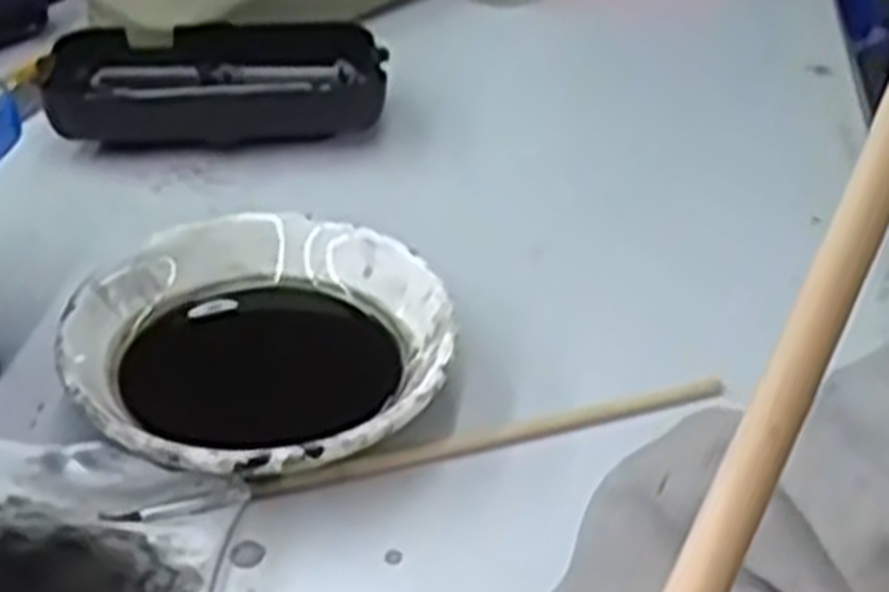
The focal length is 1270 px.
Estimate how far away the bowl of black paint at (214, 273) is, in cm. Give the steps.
Endpoints: (63, 383), (453, 306)
Real span ≈ 10.0 cm
Span in the image = sqrt((453 - 63)^2 + (383 - 306)^2) = 398 px
Distance from the camera = focal length * real span / span in the image = 1270 * 10.0 / 398 = 31.9 cm
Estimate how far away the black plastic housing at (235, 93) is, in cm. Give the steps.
Endpoints: (41, 85), (387, 85)
Real span ≈ 11.9 cm
Span in the image = 387 - 41 = 346 px
Distance from the camera = focal length * real span / span in the image = 1270 * 11.9 / 346 = 43.7 cm
